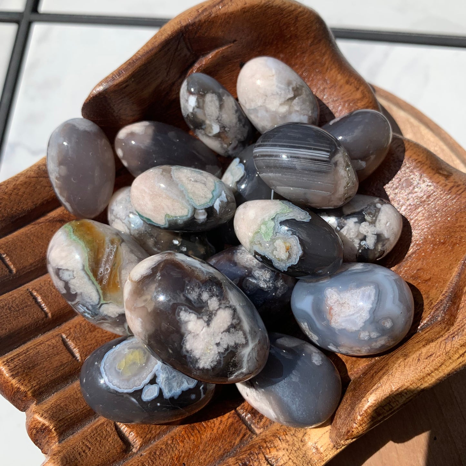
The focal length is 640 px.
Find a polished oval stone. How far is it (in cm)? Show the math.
Position in the image: (195, 319)
Edge pixels: (132, 270), (261, 368)
Size in the image = sqrt((261 - 132)^2 + (368 - 270)^2) = 162 px
True size: about 4.3 cm
Depth = focal length * true size / size in the image = 640 * 4.3 / 162 = 17.0 cm
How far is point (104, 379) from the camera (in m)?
0.182
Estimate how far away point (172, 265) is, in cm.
17.1
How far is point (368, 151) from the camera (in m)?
0.199
